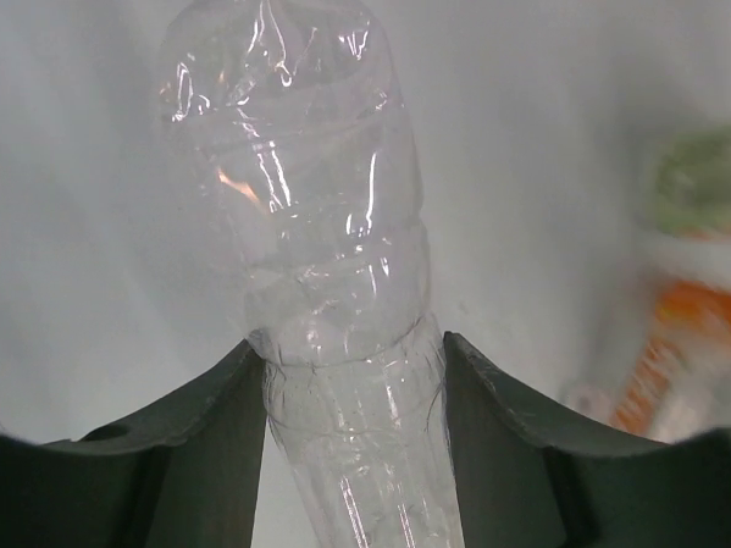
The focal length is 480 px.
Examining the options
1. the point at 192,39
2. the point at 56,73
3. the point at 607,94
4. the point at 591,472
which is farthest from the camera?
the point at 607,94

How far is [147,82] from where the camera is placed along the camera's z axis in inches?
12.25

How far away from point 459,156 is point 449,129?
20 millimetres

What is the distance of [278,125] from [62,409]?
0.964ft

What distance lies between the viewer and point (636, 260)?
359 millimetres

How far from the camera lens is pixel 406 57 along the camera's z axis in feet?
1.069

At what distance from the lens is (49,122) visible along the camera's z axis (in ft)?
1.010

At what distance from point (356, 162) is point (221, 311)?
0.690 ft

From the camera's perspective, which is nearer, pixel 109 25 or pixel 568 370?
pixel 109 25

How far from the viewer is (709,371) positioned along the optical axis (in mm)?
313

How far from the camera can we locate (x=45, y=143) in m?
0.309

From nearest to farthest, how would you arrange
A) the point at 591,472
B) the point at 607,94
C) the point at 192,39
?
the point at 591,472 < the point at 192,39 < the point at 607,94

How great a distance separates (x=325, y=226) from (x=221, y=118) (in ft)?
0.150

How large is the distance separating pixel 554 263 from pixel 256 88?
0.903 feet

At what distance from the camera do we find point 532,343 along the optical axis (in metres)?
0.358

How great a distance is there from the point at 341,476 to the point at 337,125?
0.437 ft

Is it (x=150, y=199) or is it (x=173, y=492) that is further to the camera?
(x=150, y=199)

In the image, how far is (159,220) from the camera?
321 mm

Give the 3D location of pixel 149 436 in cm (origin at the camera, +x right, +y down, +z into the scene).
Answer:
(-3.2, 2.4, 7.0)

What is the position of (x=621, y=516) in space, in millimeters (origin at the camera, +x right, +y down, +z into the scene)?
(27, 26, 50)

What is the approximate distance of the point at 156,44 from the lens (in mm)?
309

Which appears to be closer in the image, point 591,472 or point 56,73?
point 591,472

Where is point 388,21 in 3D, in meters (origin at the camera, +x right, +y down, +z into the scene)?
(0.016, -0.170, 0.322)
